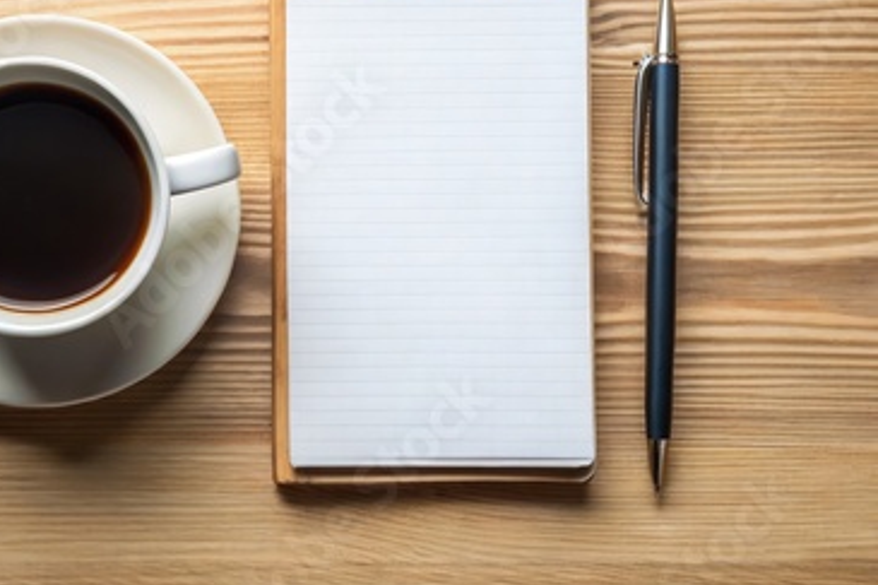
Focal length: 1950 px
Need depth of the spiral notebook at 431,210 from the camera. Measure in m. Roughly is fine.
0.59 meters
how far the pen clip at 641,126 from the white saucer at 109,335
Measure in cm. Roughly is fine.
17 centimeters
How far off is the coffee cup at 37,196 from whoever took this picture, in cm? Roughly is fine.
56 centimeters
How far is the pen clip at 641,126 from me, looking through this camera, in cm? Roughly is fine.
59 centimeters
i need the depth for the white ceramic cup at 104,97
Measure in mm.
544 millimeters
